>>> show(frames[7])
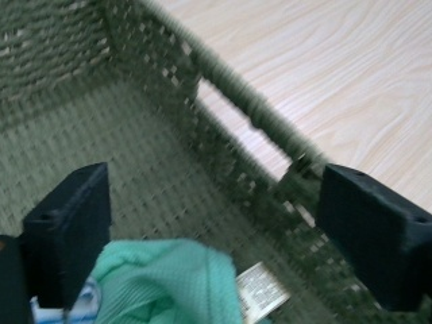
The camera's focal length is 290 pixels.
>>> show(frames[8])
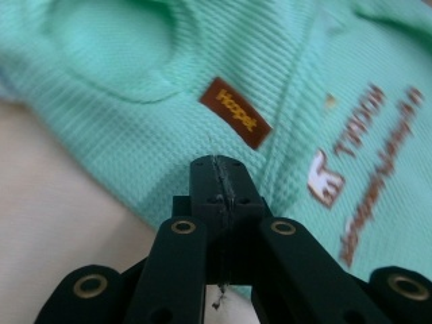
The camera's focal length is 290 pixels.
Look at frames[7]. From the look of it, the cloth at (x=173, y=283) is 16 centimetres from the camera.
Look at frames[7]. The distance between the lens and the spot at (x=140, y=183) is 24 centimetres.
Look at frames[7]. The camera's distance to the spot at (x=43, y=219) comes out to 6 centimetres.
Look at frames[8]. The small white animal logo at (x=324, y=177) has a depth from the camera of 11 centimetres.
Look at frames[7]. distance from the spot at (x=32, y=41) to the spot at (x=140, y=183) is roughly 16 centimetres
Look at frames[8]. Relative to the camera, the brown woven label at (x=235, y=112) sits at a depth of 11 centimetres.
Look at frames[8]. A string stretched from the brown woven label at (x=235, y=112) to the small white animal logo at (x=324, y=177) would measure 4 centimetres.
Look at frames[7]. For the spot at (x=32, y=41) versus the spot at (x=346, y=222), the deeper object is the spot at (x=32, y=41).
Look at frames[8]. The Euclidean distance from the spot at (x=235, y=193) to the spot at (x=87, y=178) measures 5 centimetres.
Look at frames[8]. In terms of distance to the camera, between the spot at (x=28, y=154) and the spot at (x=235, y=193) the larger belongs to the spot at (x=28, y=154).
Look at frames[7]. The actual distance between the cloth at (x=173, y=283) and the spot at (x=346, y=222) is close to 10 centimetres.
